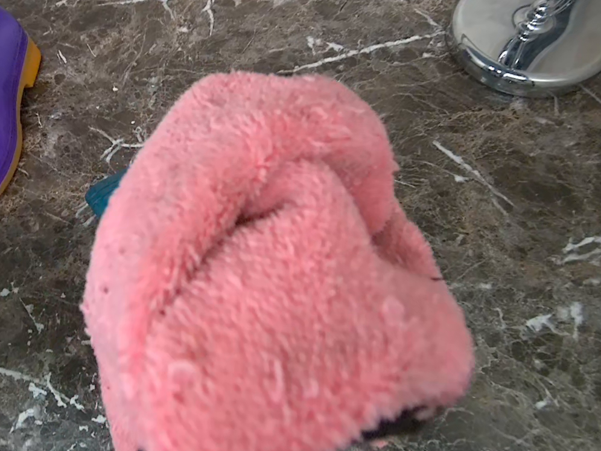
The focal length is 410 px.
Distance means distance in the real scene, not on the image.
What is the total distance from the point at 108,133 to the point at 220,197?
42.9 centimetres

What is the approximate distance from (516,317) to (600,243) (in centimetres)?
9.6

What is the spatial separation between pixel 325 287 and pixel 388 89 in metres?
0.427

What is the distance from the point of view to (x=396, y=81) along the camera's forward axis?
0.467 meters

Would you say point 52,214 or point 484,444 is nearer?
point 484,444

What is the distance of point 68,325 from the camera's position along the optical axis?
0.366m

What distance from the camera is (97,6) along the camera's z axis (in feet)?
1.628

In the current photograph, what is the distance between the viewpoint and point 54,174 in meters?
0.414

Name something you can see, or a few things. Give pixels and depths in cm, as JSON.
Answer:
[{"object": "chrome hook stand", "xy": [532, 32], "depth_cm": 46.2}, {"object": "bunched pink cloth", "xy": [268, 282], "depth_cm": 7.0}]

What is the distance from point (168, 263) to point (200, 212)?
10mm

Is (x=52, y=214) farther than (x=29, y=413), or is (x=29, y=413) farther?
(x=52, y=214)

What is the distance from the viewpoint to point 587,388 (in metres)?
0.384

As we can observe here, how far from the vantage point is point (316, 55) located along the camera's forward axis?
1.562 feet

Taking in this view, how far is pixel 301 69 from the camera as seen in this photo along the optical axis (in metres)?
0.469

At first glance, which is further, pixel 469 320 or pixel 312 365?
pixel 469 320

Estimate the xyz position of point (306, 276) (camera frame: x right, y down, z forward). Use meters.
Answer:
(0.000, 0.008, 0.072)

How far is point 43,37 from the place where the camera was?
18.74 inches

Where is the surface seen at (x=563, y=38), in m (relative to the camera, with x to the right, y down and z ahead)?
(0.251, -0.177, 0.464)
